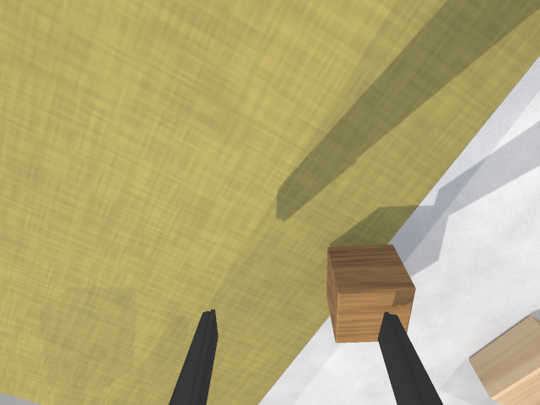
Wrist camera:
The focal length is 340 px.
* **the block @ [512, 364] L/R of the gripper:** Right
* **gripper line to the block @ [366, 290], vertical (wrist cam):** Up 8mm
* **move to the surface at [464, 198] in tool frame:** Right 78mm / up 33mm / forward 45mm
* **fingers-to-block @ [512, 364] vertical offset, gripper frame:** Down 61mm
